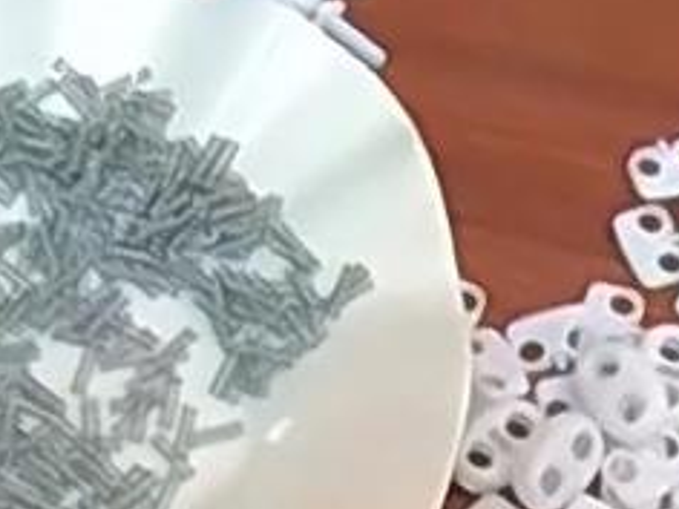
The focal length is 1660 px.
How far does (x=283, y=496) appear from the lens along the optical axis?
328mm

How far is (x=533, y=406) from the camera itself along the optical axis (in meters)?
0.347

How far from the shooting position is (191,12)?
36.9 centimetres

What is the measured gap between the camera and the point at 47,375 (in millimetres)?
343

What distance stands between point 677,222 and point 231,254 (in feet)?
0.319

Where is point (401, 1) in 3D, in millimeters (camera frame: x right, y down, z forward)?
(14, -60, 395)

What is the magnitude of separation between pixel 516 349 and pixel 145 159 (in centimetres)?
8.9

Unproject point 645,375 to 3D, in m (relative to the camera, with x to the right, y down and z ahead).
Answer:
(0.062, 0.025, 0.346)

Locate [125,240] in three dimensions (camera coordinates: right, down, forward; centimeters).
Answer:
(-4.6, -0.3, 35.4)

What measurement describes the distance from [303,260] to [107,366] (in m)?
0.047

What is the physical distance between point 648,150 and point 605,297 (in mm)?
38

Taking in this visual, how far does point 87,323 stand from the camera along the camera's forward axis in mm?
348

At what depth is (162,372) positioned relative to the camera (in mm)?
344

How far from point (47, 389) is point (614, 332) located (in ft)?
0.391

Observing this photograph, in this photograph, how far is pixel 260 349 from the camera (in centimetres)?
34.5

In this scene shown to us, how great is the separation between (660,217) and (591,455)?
0.062 m

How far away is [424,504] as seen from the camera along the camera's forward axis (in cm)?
31.7

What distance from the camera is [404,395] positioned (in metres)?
0.327
